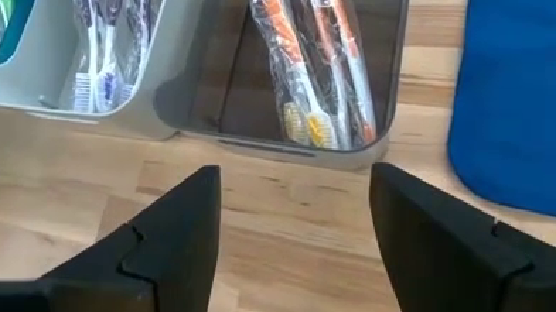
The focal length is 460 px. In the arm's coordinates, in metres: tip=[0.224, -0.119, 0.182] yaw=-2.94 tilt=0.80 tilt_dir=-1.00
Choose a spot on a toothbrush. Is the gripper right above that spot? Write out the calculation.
Toothbrush: at (321, 130)
Where the gripper would land: (386, 241)
Error right in the image ≈ -0.031 m
Error up in the image ≈ 0.065 m
Image right, in the arm's axes = (cos(yaw), sin(yaw)) = (cos(-2.94), sin(-2.94)) = (-0.980, -0.200)
Image up, in the arm's axes = (-sin(yaw), cos(yaw)) = (0.200, -0.980)
Move = error right × image right + error up × image up = -0.031 × (-0.980, -0.200) + 0.065 × (0.200, -0.980) = (0.043, -0.058) m
Target = tip + move = (0.224, -0.119) + (0.043, -0.058) = (0.267, -0.177) m
Length of the move = √(0.043² + (-0.058)²) = 0.072 m
Lined up (within 0.02 m)? 0.072 ≥ 0.02, so no
